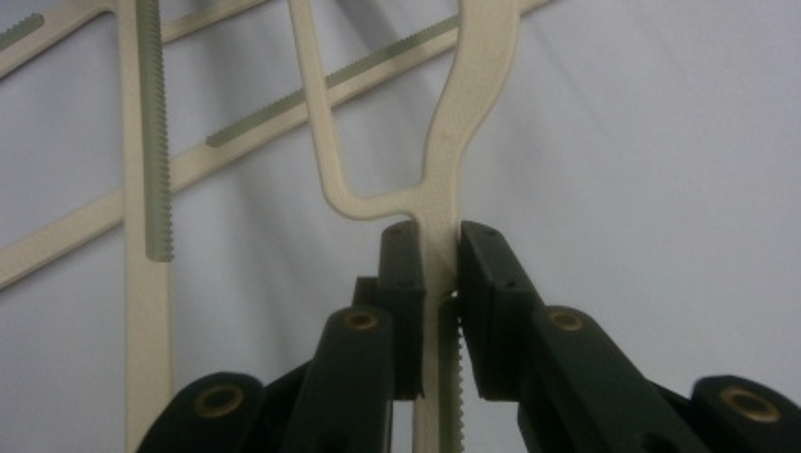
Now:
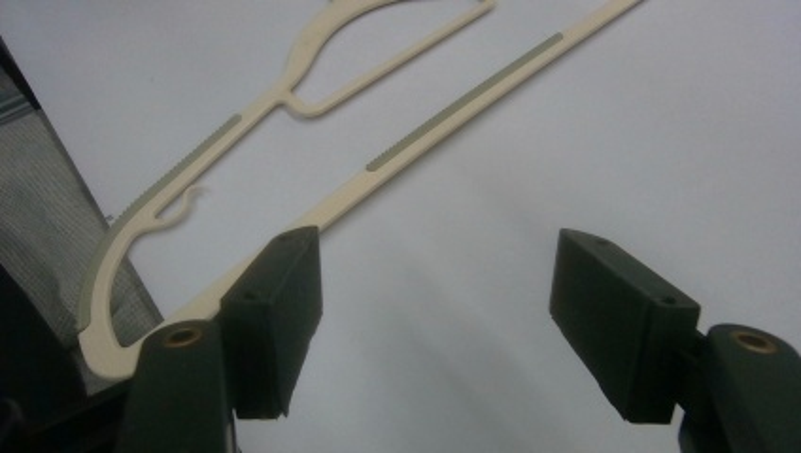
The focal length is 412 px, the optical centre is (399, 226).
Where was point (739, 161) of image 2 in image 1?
[616, 207]
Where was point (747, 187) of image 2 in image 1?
[610, 238]
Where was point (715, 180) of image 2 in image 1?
[585, 224]
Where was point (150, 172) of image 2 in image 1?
out of view
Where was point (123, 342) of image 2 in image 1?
out of view
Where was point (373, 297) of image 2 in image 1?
[185, 301]
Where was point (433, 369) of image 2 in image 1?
hidden
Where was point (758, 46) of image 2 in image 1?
[691, 73]
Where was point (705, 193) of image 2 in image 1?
[570, 237]
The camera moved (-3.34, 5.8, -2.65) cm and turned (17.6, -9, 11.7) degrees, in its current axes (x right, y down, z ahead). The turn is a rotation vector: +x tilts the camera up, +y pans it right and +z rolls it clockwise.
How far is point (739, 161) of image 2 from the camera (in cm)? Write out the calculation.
In image 1: (616, 207)
Lens distortion: small
With the camera's turn undone = (616, 207) rotated by (-17.6, 9, -11.7) degrees = (716, 283)
Parallax in y = 283 - 161 = 122 px
Pixels from centre = 283 - 226 = 57 px
Depth = (focal length * move down - pixels from centre * move ahead) / parallax = (412 * 5.8 - 57 * (-2.65)) / 122 = (2389.6 - (-151.05)) / 122 = 2540.65 / 122 = 20.8 cm
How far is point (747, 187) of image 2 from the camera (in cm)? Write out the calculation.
In image 1: (610, 238)
Lens distortion: small
With the camera's turn undone = (610, 238) rotated by (-17.6, 9, -11.7) degrees = (723, 319)
Parallax in y = 319 - 187 = 132 px
Pixels from centre = 319 - 226 = 93 px
Depth = (focal length * move down - pixels from centre * move ahead) / parallax = (412 * 5.8 - 93 * (-2.65)) / 132 = (2389.6 - (-246.45)) / 132 = 2636.05 / 132 = 20.0 cm
